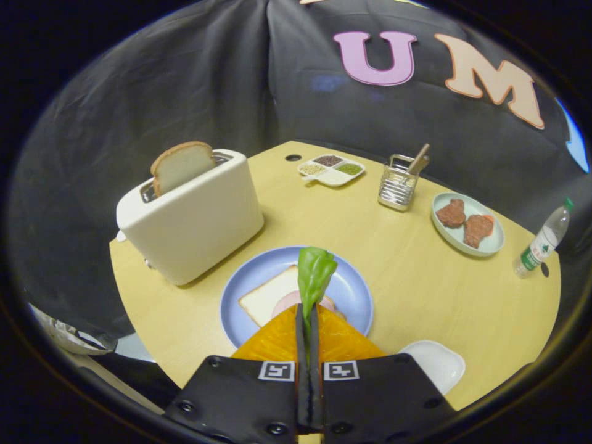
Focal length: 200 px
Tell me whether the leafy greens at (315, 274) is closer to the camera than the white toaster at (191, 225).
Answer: Yes
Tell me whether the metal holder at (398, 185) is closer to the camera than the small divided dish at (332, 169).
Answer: Yes
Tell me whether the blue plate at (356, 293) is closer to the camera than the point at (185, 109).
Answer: Yes
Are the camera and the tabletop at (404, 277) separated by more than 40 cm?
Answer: No
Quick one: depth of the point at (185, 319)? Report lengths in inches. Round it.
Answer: 10 in
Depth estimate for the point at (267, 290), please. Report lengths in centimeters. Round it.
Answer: 27 cm
